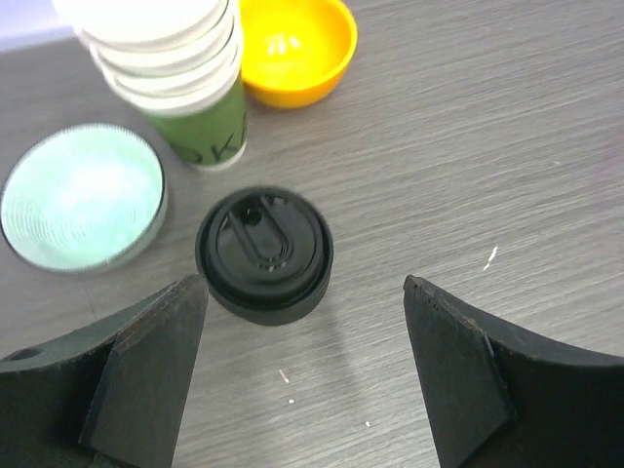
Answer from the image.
(1) Please report the distance between the lens and the spot at pixel (140, 446).
Solution: 9.0 cm.
(2) Please report the distance between the lens and the spot at pixel (92, 445).
Solution: 7.0 cm.
(3) Please report the distance between the lens and the spot at pixel (21, 213).
Solution: 26.6 cm.
